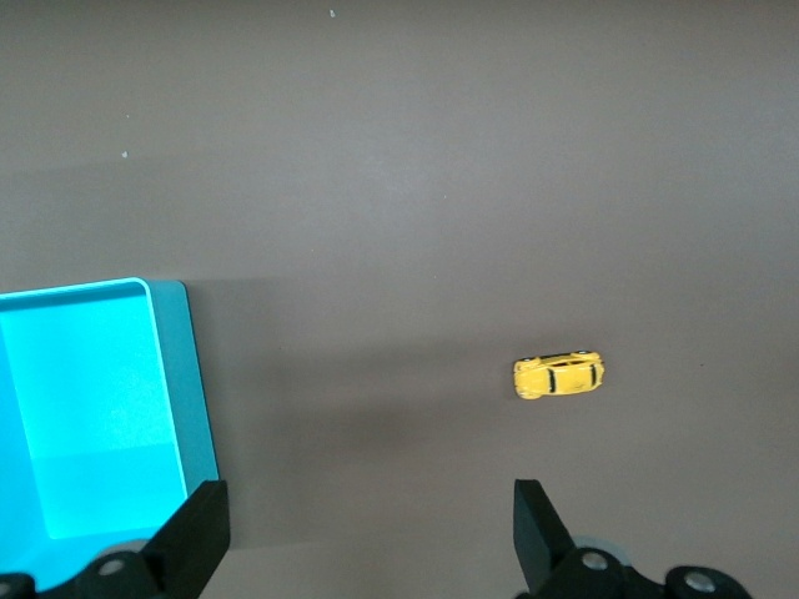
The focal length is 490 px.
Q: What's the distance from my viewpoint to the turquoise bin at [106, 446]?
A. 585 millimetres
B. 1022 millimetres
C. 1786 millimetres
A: A
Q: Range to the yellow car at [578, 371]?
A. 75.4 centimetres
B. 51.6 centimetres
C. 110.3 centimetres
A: B
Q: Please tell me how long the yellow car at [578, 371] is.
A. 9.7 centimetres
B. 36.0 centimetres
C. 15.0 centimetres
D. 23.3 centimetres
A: A
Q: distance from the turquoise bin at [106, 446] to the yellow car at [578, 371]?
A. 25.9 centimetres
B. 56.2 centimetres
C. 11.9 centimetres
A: B
